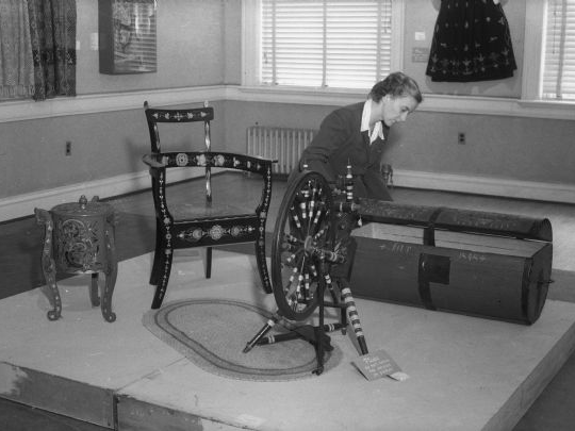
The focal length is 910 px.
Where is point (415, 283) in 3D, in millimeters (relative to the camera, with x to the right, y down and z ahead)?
(574, 305, 4055)

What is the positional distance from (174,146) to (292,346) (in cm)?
443

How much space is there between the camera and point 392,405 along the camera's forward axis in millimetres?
3105

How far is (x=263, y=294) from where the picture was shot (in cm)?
441

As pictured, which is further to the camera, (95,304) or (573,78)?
(573,78)

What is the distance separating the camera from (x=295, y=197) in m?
3.25

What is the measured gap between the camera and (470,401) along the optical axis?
3153 mm

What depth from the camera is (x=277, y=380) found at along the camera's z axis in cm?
333

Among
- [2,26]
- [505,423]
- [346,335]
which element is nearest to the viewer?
[505,423]

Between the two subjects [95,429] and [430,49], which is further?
[430,49]

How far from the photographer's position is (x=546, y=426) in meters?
3.25

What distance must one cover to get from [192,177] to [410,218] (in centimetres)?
432

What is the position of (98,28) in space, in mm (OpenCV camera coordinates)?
(-1427, -1415, 6880)

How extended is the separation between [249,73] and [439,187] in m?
2.07

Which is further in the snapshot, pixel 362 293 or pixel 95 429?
pixel 362 293

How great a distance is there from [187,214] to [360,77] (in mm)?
3953

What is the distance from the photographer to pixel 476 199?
7.38 meters

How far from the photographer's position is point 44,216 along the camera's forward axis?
3833mm

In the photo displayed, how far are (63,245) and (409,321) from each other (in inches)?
60.2

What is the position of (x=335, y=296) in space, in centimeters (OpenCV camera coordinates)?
(20, 33, 373)

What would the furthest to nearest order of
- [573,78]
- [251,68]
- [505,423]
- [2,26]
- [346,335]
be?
[251,68] → [573,78] → [2,26] → [346,335] → [505,423]

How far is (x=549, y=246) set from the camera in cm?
407

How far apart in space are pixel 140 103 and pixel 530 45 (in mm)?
3151
